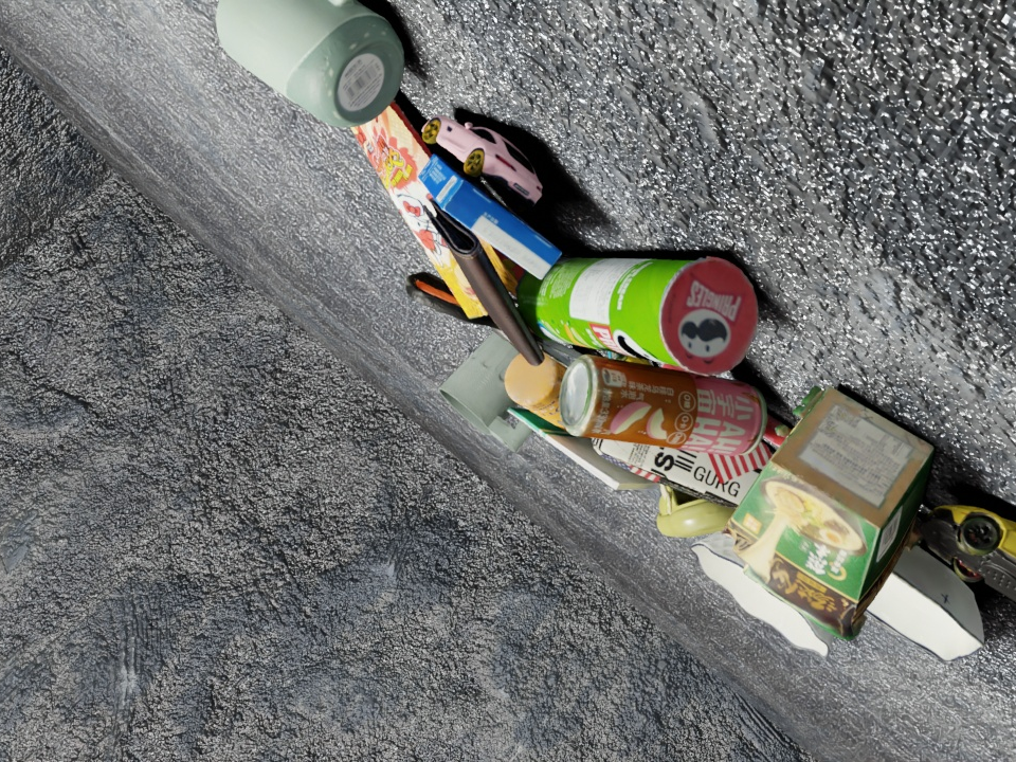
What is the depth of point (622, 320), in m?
0.65
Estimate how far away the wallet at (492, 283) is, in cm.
75.5
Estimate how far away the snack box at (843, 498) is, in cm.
63.5
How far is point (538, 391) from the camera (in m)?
0.98
